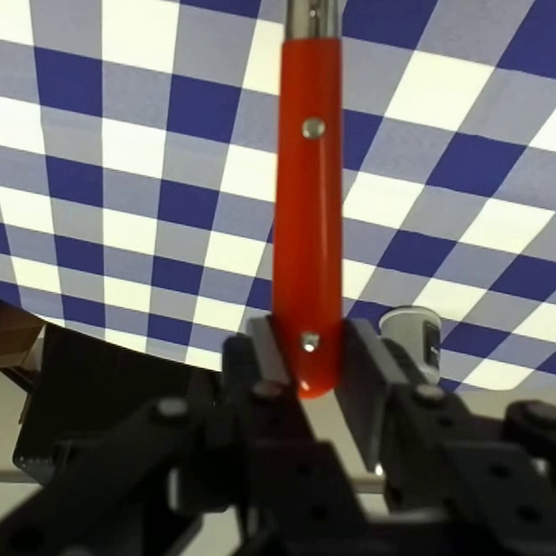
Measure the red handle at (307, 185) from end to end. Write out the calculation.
True span ≈ 8.7 cm
Edges: (307, 39), (307, 397)
Span in the image = 397 - 39 = 358 px
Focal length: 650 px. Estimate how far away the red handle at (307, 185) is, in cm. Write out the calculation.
Distance = focal length × true span / span in the image = 650 × 8.7 / 358 = 15.8 cm
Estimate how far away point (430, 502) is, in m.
0.11
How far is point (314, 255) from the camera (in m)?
0.16
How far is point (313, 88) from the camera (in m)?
0.15
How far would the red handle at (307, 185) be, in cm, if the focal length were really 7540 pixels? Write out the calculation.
Distance = focal length × true span / span in the image = 7540 × 8.7 / 358 = 183.2 cm
